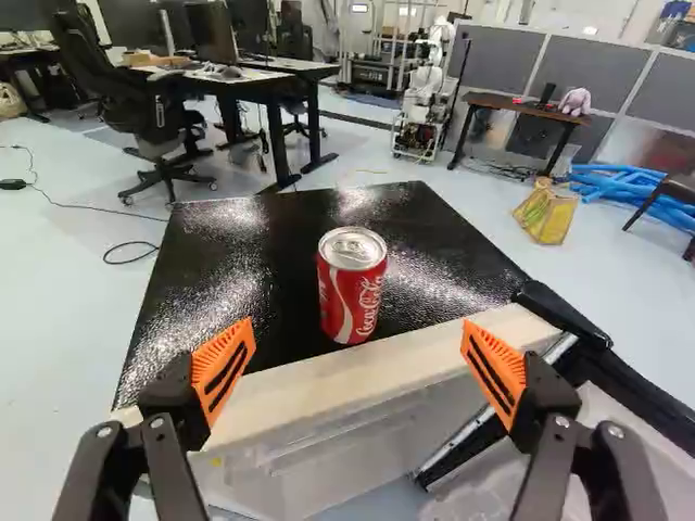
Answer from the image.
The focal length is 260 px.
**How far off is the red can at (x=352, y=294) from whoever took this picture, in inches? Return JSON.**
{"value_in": 8.2}

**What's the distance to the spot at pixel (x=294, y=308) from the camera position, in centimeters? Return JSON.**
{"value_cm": 28.5}

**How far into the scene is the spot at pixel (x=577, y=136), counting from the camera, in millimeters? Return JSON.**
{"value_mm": 2542}

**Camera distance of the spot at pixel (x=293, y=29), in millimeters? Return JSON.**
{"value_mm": 2200}

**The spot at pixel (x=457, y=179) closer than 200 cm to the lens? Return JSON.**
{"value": false}

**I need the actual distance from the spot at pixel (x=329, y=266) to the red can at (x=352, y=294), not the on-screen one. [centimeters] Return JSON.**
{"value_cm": 3.0}

